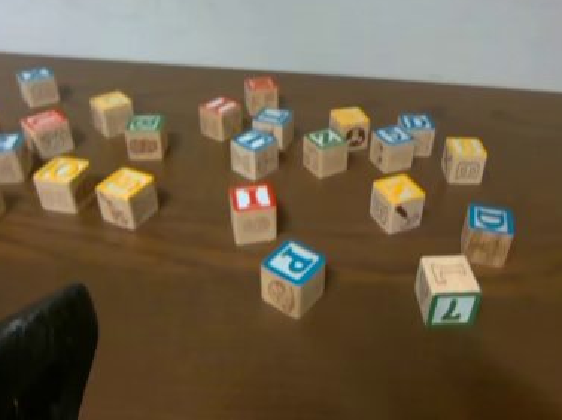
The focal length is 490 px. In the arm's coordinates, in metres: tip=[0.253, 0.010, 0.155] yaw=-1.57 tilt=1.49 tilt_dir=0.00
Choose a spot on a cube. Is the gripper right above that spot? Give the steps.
Cube: pixel (295, 264)
Spot straight below the gripper: below the image
Gap right in the image ≈ -0.021 m
Gap up in the image ≈ 0.156 m
Image right, in the arm's axes = (cos(yaw), sin(yaw)) = (cos(-1.57), sin(-1.57)) = (0.001, -1.000)
Image up, in the arm's axes = (-sin(yaw), cos(yaw)) = (1.000, 0.001)
Move = gap right × image right + gap up × image up = -0.021 × (0.001, -1.000) + 0.156 × (1.000, 0.001) = (0.156, 0.021) m
Target = tip + move = (0.253, 0.010) + (0.156, 0.021) = (0.409, 0.031) m
Length of the move = √(0.156² + 0.021²) = 0.157 m
Lined up (within 0.02 m)? 0.157 ≥ 0.02, so no
